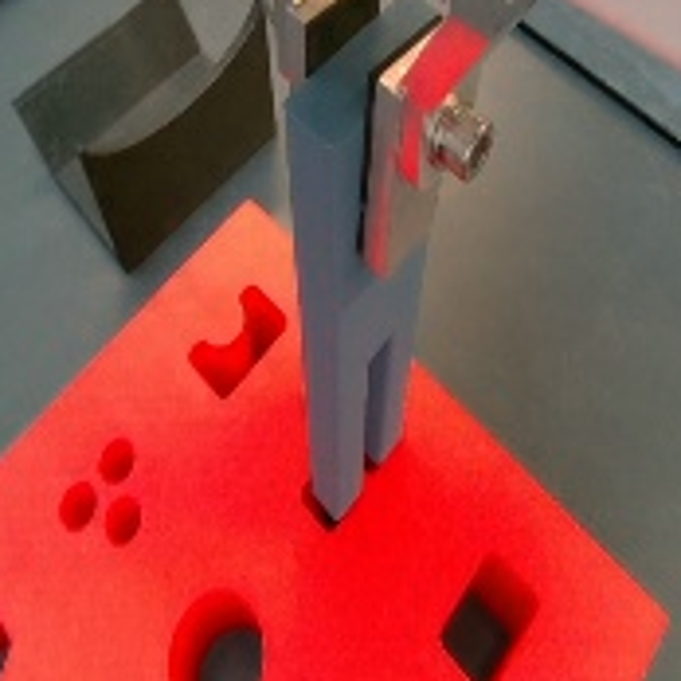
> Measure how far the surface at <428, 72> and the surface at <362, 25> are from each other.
It comes to 3.1 centimeters.
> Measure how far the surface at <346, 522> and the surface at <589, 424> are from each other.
It comes to 14.4 centimeters.
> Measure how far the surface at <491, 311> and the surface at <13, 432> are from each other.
It comes to 25.8 centimeters.
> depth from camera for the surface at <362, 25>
The depth is 13.6 centimeters.
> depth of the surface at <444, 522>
It's 24.3 centimeters away.
